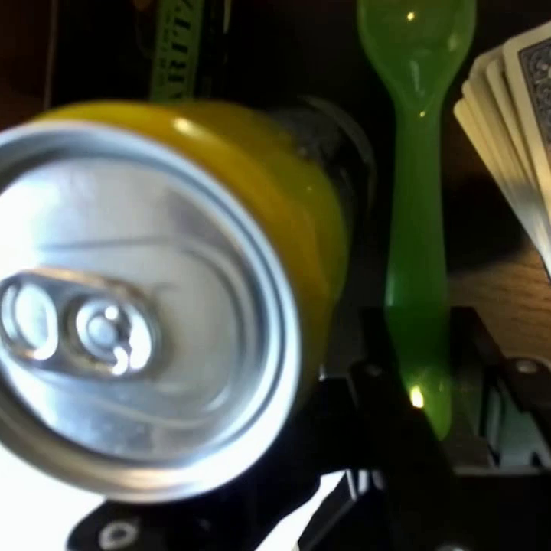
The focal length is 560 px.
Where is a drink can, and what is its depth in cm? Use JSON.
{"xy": [129, 246], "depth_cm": 7.5}
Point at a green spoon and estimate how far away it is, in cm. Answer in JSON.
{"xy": [415, 31], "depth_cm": 15.8}
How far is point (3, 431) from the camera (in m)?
0.088
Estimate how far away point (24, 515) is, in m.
0.280
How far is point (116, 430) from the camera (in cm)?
8.6
